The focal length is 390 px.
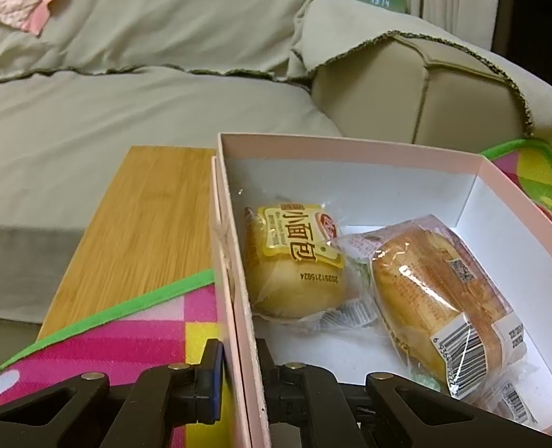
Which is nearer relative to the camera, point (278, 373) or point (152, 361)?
point (278, 373)

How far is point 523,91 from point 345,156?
29.3cm

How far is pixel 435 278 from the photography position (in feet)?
0.526

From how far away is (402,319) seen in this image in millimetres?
157

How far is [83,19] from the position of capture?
2.545 feet

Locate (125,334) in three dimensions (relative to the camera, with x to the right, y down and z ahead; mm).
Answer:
(-71, 53, 174)

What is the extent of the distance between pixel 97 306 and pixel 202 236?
8.8cm

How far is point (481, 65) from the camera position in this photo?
36.9 centimetres

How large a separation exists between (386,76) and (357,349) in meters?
0.381

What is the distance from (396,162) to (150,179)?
0.643ft

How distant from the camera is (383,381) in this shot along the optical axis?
88 mm

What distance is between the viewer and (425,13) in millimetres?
771

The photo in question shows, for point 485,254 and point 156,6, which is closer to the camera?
point 485,254

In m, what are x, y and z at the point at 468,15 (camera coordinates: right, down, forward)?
(0.406, -0.433, 0.665)

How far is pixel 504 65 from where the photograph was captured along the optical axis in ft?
1.255

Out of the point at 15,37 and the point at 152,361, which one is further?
the point at 15,37

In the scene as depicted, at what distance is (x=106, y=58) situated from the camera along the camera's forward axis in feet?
2.718

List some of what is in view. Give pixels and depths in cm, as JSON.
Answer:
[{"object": "yellow label", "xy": [284, 233], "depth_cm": 19.4}, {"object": "colourful play mat", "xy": [137, 327], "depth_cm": 18.0}, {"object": "grey-covered sofa", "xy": [20, 131], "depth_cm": 51.7}, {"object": "wooden board", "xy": [141, 226], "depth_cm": 26.3}, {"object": "barcode", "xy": [463, 355], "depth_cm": 13.7}, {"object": "pink cardboard box", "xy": [545, 235], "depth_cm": 19.4}]
